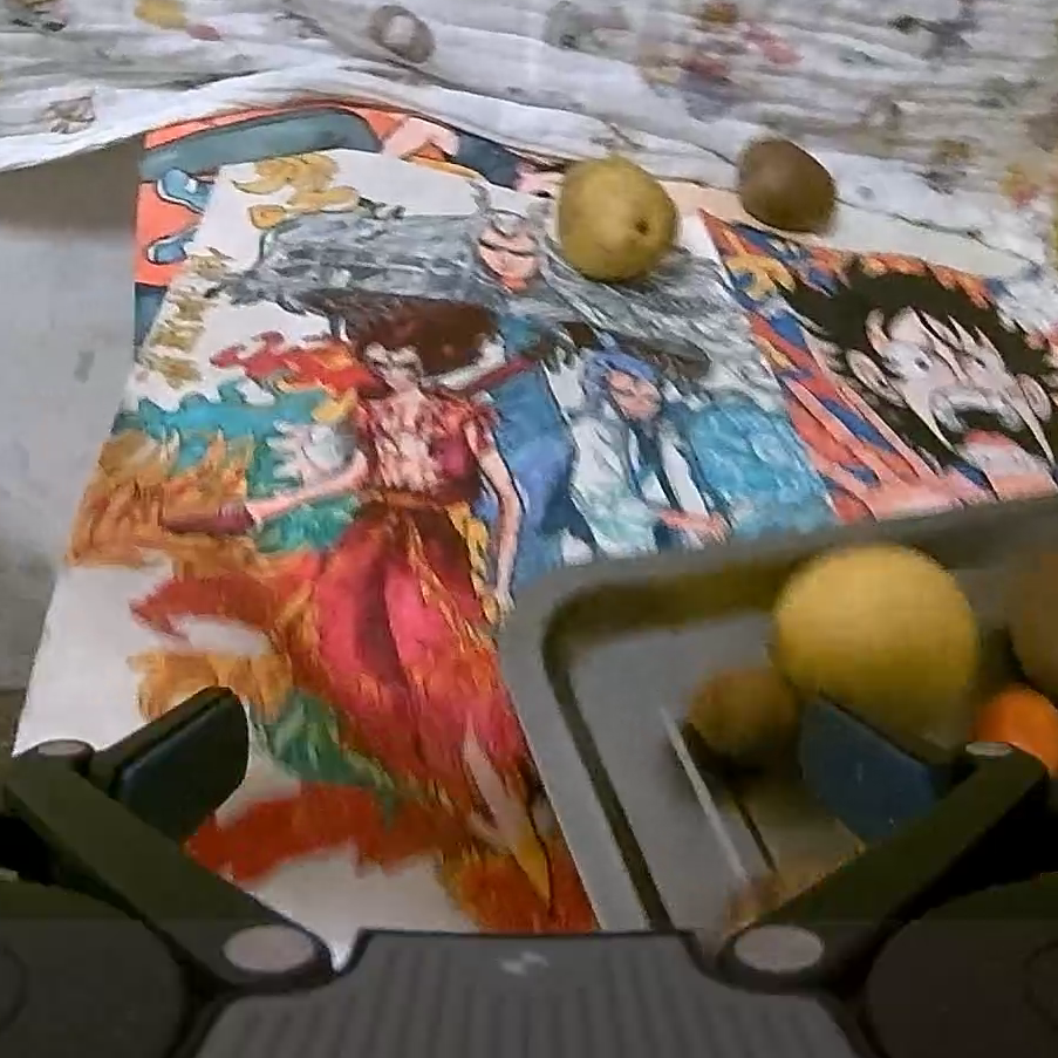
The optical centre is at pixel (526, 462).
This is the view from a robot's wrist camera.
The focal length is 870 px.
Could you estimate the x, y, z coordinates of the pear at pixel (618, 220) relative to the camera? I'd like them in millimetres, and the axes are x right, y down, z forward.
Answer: (41, -116, 367)
